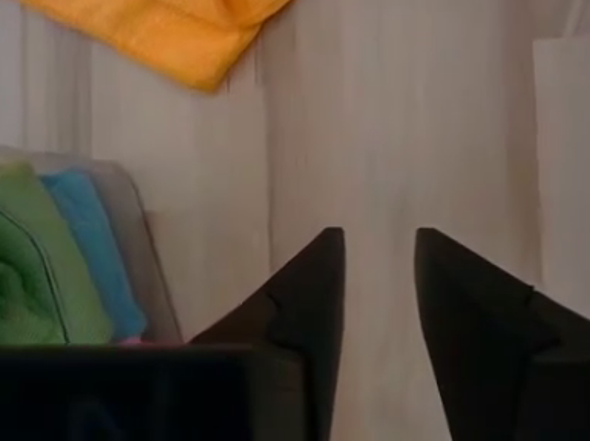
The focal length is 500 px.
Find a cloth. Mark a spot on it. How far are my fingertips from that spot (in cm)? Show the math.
Where the fingertips would meet: pixel (388, 256), depth ≈ 11.0 cm
Cloth: pixel (71, 189), depth ≈ 27.2 cm
Ahead = object depth − fingertip depth = 27.2 − 11.0 = 16.2 cm
Right of the fingertips ≈ -16.0 cm
Down from the fingertips ≈ -0.9 cm
Total distance = √(ahead² + right² + down²) = √(16.2² + (-16.0)² + (-0.9)²) = 22.8 cm
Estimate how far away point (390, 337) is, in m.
0.255
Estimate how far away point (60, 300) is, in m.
0.223
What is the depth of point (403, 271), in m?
0.254
